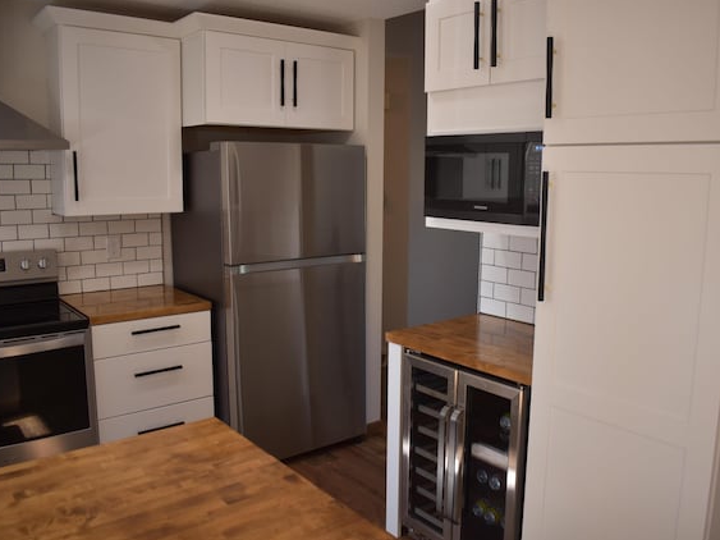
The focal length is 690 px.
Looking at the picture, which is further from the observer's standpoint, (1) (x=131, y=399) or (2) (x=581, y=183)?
(1) (x=131, y=399)

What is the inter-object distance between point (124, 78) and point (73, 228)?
0.82 m

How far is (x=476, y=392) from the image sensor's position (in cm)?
247

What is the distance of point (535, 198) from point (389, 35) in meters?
3.12

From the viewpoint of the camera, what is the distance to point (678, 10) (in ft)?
5.72

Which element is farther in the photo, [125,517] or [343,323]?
[343,323]

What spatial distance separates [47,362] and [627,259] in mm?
2404

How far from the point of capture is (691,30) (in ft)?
5.66

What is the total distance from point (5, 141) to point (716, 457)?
281cm

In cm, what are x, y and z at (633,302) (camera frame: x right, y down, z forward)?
(76, 9, 191)

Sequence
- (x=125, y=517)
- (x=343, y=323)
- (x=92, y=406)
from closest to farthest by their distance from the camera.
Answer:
(x=125, y=517) < (x=92, y=406) < (x=343, y=323)

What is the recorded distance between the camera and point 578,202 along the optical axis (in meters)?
2.02

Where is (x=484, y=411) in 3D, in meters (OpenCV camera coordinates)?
(0.45, 0.51, 2.50)

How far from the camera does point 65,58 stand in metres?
3.16

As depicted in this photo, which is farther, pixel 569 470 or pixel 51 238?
pixel 51 238

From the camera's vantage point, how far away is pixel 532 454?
224 centimetres

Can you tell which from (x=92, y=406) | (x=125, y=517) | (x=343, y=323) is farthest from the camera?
(x=343, y=323)

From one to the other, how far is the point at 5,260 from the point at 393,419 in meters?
2.03

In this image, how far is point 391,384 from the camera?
9.11 feet

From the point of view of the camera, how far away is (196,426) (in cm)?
179

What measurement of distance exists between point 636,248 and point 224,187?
1992mm

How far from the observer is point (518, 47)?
7.71 ft

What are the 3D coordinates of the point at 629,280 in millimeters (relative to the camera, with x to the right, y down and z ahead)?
(754, 30, 1917)
